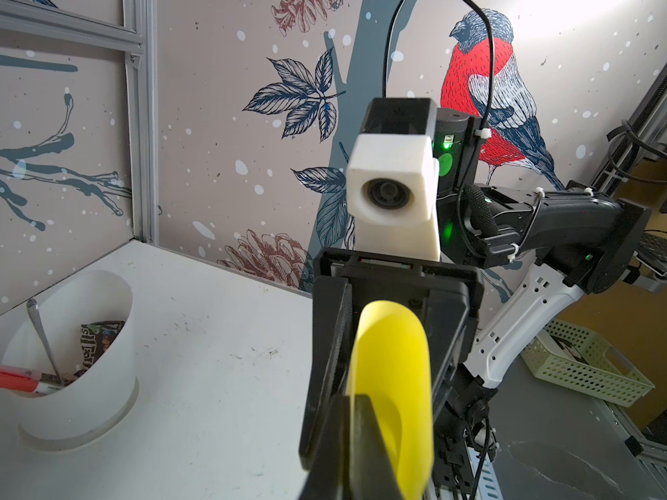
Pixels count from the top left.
**Question:** Is the gap between the camera and point 240,362 smaller than 87 centimeters? True or false?
**Answer:** true

**Question:** Is point 625,312 at a shallower depth than point 612,439? True or false?
**Answer:** false

**Question:** Work out whether point 164,425 or point 98,195 is the more distant one.
**Answer:** point 98,195

